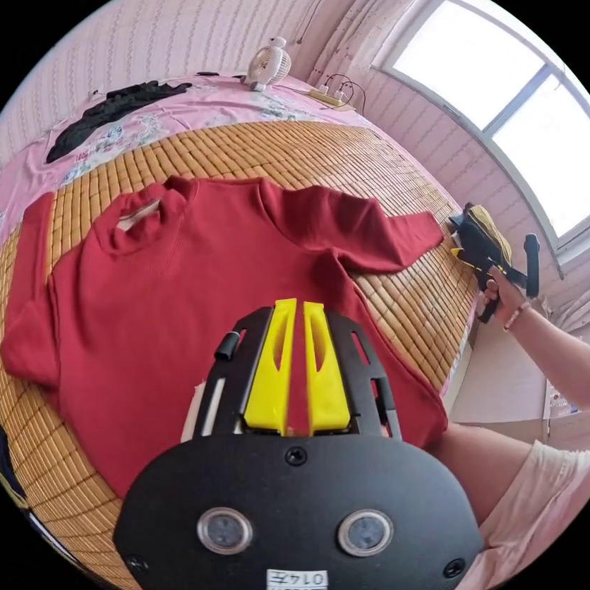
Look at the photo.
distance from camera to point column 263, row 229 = 12.9 in.
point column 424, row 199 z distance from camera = 25.5 in.
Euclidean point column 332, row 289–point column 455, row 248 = 23.4 in.
